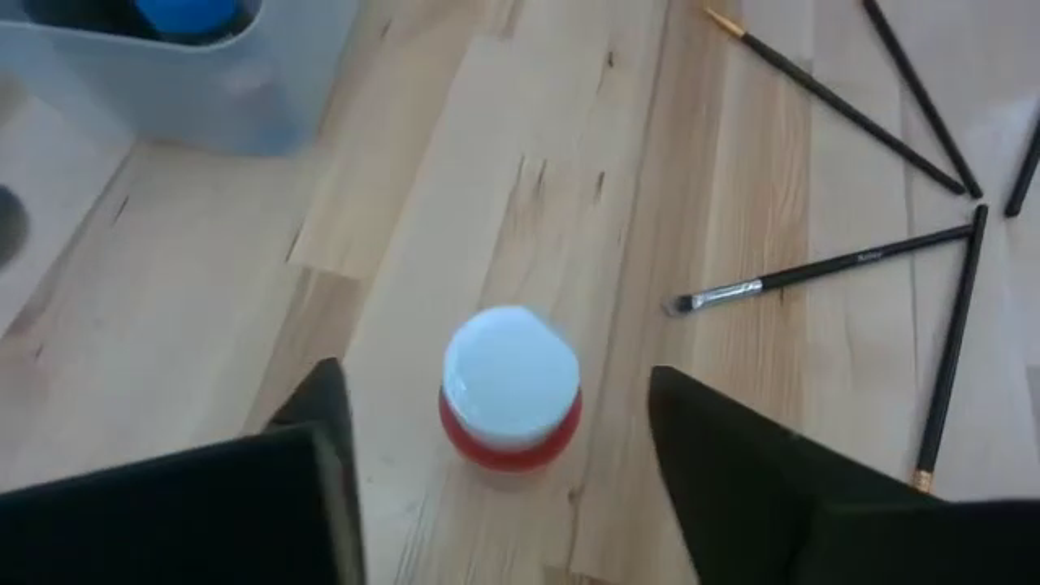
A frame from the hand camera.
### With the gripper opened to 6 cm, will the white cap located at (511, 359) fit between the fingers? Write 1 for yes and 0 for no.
1

